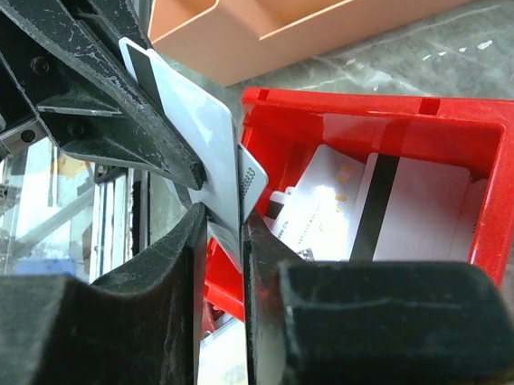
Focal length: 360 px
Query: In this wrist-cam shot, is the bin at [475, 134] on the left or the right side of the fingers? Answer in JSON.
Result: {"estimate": "right"}
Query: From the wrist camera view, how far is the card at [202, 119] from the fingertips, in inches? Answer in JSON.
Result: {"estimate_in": 2.3}
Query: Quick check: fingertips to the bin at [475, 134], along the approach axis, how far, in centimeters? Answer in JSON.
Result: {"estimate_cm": 1.1}
